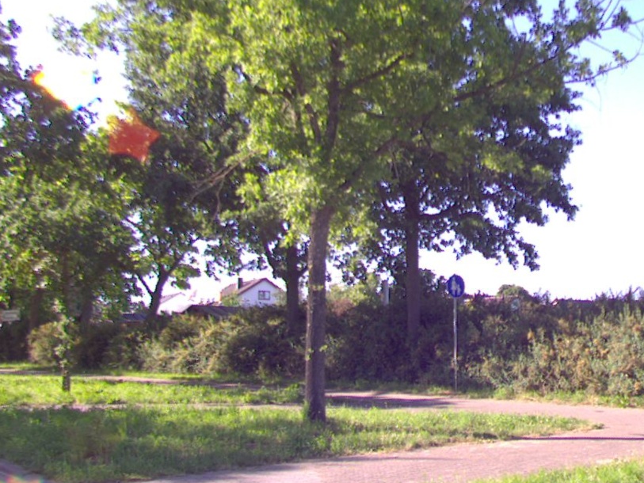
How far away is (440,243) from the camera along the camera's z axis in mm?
23970

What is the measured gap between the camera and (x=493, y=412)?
1521cm

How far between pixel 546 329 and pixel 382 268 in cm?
1008

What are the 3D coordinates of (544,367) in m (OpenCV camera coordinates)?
(5.08, 2.79, 17.49)

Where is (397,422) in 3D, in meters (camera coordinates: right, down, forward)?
(1.24, 2.90, 12.94)

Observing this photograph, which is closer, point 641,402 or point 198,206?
point 641,402

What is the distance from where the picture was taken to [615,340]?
16.4 m

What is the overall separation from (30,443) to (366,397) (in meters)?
9.99

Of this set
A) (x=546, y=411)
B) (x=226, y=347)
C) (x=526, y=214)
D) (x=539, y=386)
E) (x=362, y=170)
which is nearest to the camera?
(x=362, y=170)

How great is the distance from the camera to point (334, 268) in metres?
27.8

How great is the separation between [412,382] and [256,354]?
8.11 meters

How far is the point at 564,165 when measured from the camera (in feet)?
71.8

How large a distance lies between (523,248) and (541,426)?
36.2 ft

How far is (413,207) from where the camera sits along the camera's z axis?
23.2m

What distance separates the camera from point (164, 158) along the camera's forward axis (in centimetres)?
2543

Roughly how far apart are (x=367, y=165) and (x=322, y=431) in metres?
4.64

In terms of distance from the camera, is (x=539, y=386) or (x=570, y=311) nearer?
(x=539, y=386)

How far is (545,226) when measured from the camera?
969 inches

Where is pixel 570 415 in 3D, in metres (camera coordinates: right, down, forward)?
(4.67, 3.18, 14.23)

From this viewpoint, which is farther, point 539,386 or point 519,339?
point 519,339

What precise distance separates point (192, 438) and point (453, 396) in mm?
9227

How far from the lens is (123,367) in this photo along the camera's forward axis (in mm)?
34463

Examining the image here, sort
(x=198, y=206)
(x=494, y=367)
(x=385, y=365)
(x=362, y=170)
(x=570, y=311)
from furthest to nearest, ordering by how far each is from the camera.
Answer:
(x=198, y=206), (x=385, y=365), (x=570, y=311), (x=494, y=367), (x=362, y=170)
